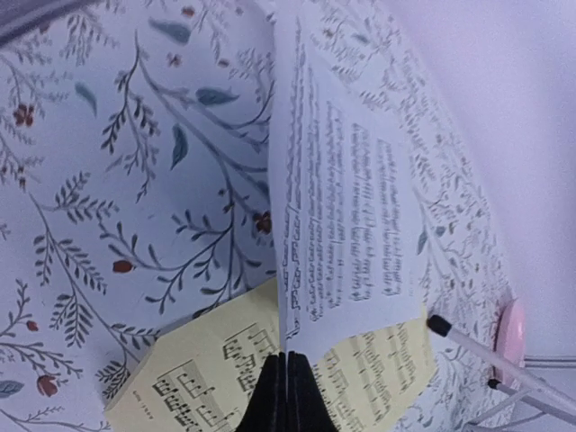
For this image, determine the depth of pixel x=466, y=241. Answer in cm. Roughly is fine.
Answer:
40
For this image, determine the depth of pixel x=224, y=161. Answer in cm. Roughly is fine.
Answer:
19
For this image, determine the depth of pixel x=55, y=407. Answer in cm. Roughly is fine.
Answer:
11
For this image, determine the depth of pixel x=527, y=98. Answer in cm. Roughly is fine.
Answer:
36
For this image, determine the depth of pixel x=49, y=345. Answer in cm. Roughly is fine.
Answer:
11
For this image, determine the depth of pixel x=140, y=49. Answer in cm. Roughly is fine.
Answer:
16
